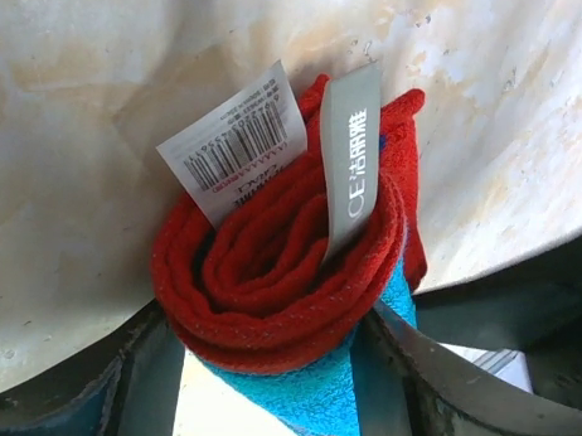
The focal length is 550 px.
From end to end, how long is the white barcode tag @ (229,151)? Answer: 3.3 centimeters
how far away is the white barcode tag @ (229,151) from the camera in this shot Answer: 12.6 centimeters
